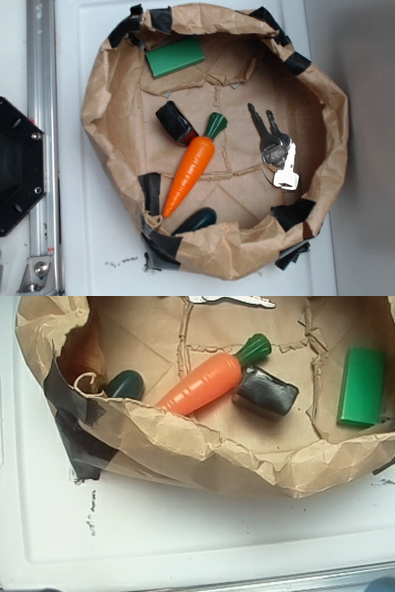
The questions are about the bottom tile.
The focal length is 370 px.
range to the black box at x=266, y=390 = 25cm
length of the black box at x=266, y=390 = 4cm
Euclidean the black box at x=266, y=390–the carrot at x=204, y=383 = 5cm
